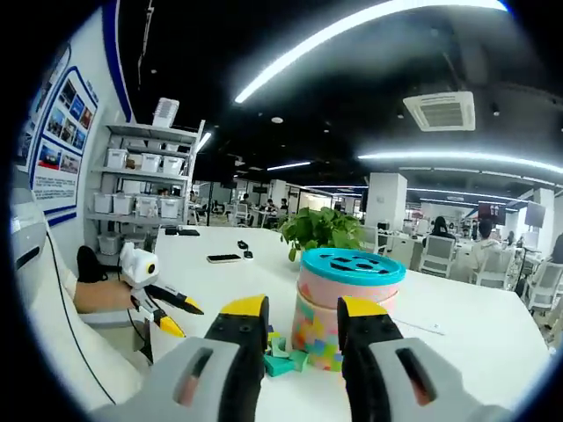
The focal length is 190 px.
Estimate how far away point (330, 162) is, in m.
5.091
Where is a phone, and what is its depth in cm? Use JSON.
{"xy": [214, 258], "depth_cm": 77.1}
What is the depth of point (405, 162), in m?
4.111
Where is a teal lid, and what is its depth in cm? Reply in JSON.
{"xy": [372, 264], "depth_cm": 33.2}
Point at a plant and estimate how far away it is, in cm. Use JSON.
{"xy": [313, 229], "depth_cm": 69.7}
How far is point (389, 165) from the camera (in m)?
4.577
